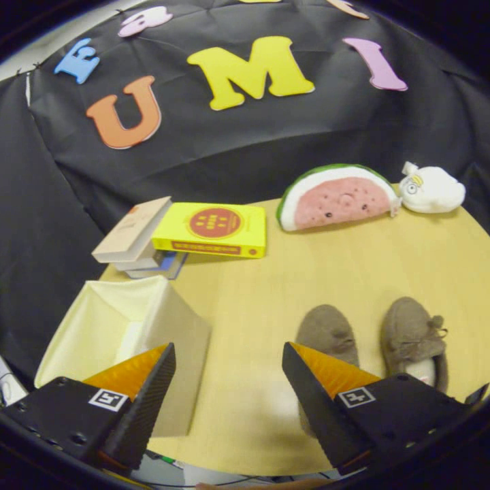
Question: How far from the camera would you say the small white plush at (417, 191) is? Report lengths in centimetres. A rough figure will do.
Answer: about 39cm

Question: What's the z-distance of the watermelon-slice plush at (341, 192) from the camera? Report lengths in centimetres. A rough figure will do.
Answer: about 44cm

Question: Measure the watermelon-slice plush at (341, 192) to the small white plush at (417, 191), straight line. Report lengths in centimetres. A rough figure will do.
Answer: about 23cm

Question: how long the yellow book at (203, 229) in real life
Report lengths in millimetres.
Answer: about 267mm

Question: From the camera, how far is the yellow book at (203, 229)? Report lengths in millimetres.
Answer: about 517mm

